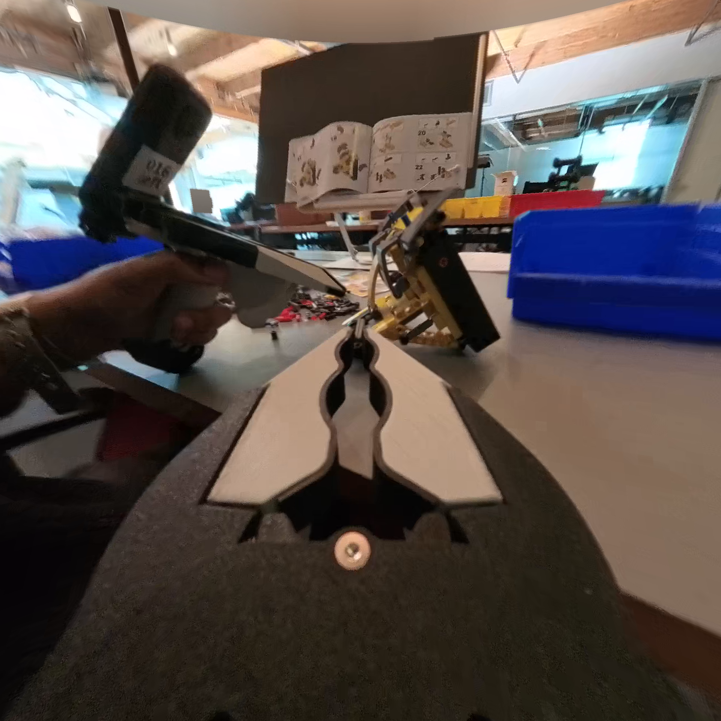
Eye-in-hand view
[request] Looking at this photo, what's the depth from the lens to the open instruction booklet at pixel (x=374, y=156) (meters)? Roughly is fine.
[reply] It's roughly 0.57 m from the lens.
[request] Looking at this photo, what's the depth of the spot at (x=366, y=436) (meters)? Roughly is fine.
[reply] It's roughly 0.18 m from the lens.
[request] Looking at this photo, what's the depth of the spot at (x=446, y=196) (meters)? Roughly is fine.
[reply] It's roughly 0.19 m from the lens.
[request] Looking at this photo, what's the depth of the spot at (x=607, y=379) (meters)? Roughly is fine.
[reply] It's roughly 0.22 m from the lens.
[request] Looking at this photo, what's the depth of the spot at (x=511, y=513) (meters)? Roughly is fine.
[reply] It's roughly 0.06 m from the lens.
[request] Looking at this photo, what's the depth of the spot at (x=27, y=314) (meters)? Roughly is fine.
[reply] It's roughly 0.20 m from the lens.
